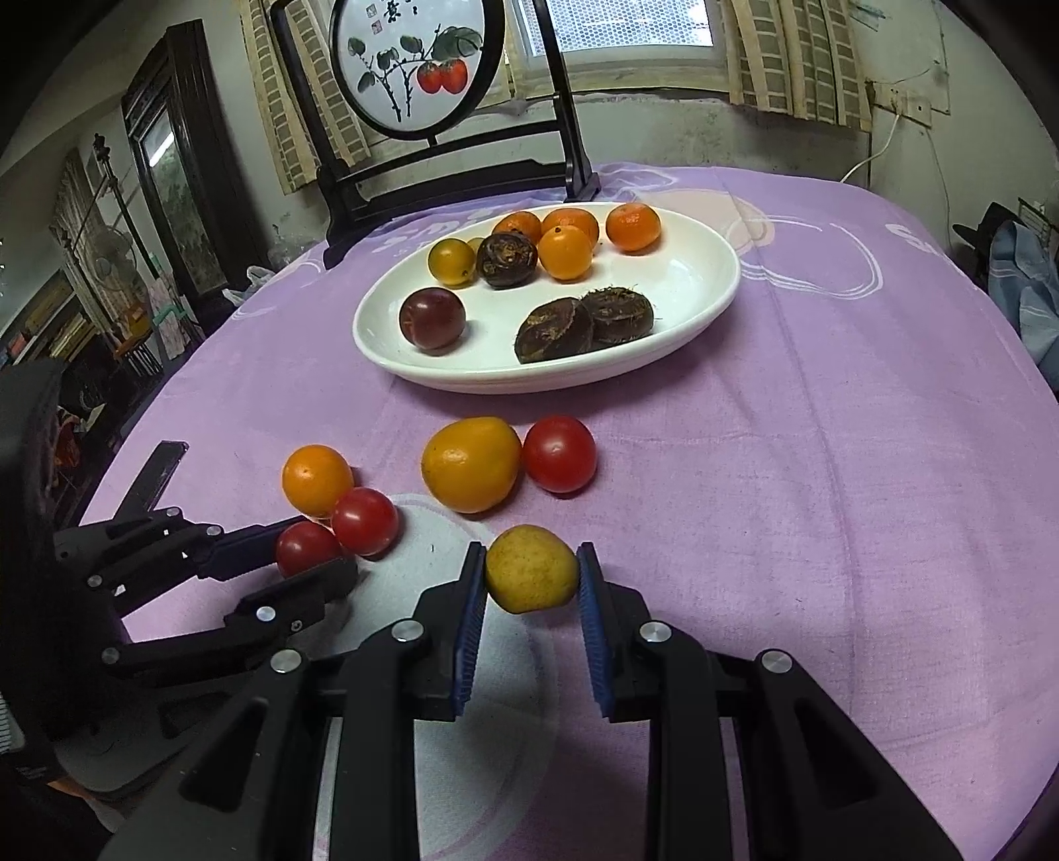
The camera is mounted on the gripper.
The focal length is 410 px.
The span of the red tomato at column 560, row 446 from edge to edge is three centimetres.
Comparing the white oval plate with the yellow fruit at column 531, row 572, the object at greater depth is the white oval plate.
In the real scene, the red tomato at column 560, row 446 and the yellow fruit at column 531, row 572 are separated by six centimetres, point to point.
